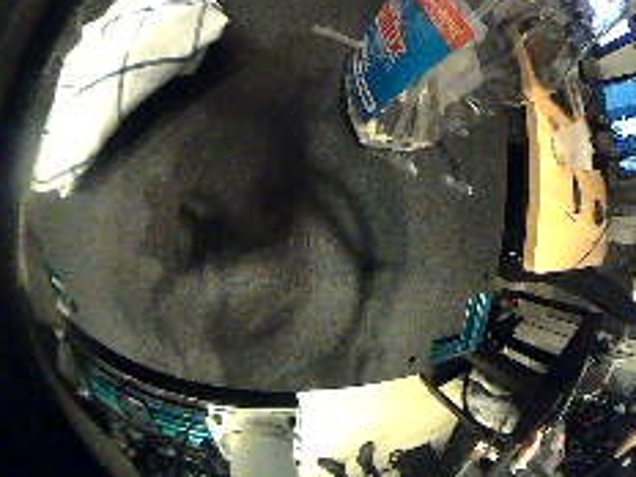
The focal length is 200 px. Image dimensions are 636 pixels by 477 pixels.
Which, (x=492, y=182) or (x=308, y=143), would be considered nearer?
(x=308, y=143)

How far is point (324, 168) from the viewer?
15.1 centimetres

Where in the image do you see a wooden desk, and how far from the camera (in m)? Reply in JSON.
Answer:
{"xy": [557, 193], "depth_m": 0.227}

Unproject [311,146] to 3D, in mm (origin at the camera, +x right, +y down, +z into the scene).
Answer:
(-8, -67, 148)

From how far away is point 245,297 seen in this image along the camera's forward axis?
153 millimetres

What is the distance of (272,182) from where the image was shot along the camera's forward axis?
0.486ft

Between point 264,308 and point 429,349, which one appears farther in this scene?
point 429,349

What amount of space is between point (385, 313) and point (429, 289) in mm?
50

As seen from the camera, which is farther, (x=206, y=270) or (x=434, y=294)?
(x=434, y=294)

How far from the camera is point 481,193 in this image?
0.561ft

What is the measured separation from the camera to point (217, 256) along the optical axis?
0.486 ft

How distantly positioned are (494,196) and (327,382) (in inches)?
10.49

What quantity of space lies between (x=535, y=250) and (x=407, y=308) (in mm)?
302

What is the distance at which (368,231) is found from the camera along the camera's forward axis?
6.32 inches

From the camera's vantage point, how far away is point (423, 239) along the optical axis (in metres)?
0.168

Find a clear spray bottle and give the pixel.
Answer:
[404, 53]

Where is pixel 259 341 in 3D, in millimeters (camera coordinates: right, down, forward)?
(-50, 79, 158)

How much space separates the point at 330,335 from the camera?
0.165m

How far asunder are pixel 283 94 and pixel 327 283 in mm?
149

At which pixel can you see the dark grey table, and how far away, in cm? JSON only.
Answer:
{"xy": [264, 256], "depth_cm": 15.3}
